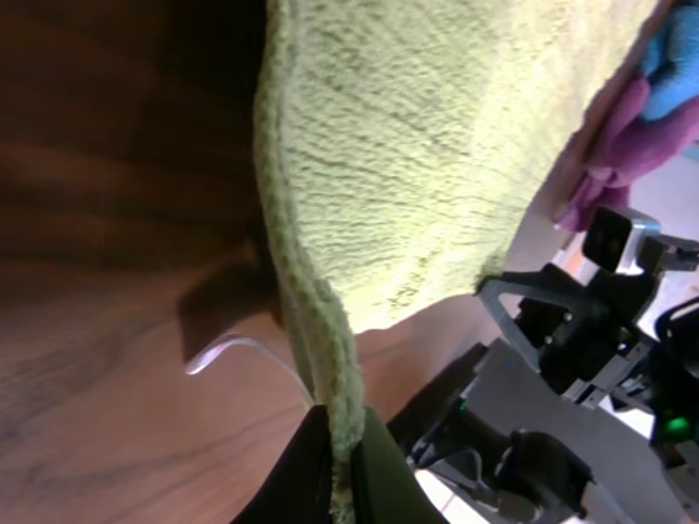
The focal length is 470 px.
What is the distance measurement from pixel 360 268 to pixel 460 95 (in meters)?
0.060

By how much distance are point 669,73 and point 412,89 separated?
394 millimetres

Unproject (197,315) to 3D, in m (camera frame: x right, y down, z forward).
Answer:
(-0.034, 0.012, 0.105)

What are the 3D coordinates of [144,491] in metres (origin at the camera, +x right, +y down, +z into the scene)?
(-0.058, 0.065, 0.132)

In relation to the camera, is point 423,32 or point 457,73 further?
point 457,73

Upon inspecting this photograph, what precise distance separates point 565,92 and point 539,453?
36.5 cm

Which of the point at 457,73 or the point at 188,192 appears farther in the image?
the point at 457,73

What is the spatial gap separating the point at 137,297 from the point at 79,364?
0.051 ft

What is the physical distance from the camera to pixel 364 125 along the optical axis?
10.9 centimetres

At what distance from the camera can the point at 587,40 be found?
0.216 metres

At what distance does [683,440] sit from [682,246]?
144 millimetres

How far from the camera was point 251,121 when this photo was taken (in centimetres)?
8.5

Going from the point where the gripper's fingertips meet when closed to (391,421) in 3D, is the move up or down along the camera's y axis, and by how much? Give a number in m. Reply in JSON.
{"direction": "down", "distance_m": 0.110}

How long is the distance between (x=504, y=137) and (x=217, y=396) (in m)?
0.150

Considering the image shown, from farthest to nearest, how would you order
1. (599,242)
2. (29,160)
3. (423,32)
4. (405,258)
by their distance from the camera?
(599,242) > (405,258) > (423,32) > (29,160)

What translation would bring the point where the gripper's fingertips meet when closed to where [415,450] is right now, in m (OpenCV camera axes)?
(0.066, 0.146, 0.357)

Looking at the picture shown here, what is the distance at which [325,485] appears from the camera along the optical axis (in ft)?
0.239

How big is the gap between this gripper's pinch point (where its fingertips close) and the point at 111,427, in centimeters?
5.0

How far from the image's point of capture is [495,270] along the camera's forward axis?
326mm

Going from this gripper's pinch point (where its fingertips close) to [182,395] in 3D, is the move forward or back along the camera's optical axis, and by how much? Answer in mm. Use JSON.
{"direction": "forward", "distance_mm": 24}

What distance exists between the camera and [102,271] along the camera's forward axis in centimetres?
7.7

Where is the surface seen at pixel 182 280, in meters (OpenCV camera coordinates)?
(-0.034, 0.004, 0.094)

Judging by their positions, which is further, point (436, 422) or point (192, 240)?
point (436, 422)

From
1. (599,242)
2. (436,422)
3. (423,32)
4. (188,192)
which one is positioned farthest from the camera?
(436,422)

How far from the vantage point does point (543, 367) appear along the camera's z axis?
1.099 ft

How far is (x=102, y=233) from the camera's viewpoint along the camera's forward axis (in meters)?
0.073

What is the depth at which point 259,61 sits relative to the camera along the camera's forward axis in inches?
3.12
